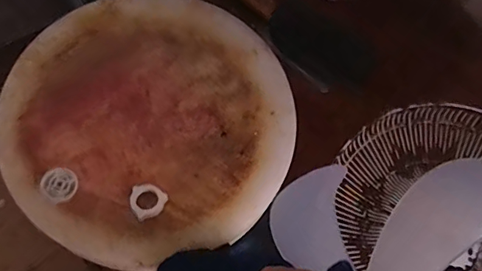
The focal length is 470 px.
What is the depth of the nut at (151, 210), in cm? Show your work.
Opposite edges: (129, 200), (168, 200)
Physical size: about 5.3 cm
Size in pixels = 168 - 129 = 39 px
Distance from the camera = focal length * physical size / size in pixels = 470 * 5.3 / 39 = 63.9 cm
